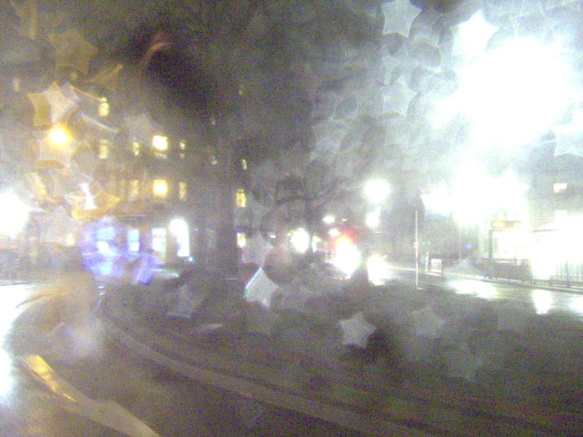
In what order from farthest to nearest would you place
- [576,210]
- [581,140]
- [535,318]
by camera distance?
[581,140] > [576,210] > [535,318]

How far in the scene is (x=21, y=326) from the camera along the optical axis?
1001 centimetres

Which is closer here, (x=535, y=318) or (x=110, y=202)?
(x=535, y=318)

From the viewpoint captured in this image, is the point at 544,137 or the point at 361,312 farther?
the point at 544,137

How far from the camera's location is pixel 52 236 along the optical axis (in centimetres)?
4499

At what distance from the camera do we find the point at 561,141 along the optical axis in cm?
5825

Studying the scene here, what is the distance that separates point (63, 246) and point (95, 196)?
5401mm

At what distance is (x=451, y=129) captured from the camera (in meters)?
7.32

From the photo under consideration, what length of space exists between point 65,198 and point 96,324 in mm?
37841

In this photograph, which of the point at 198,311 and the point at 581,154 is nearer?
the point at 198,311

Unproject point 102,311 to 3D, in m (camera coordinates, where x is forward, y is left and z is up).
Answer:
(12.06, 4.55, -2.19)

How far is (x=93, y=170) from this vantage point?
43854 mm

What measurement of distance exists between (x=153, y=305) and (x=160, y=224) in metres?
33.5

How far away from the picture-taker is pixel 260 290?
1231 centimetres

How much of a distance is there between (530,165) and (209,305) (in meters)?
55.8

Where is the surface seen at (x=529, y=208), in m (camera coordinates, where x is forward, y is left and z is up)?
(55.19, -26.05, 1.04)

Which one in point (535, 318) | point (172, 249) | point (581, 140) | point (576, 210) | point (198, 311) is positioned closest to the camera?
point (535, 318)

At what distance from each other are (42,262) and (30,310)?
36.1 meters

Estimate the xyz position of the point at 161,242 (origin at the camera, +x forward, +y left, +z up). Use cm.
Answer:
(4888, 1270, -229)

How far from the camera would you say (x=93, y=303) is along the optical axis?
593 inches

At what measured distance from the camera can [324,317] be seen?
9007 mm

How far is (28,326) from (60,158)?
3899 centimetres

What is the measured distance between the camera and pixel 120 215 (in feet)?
140
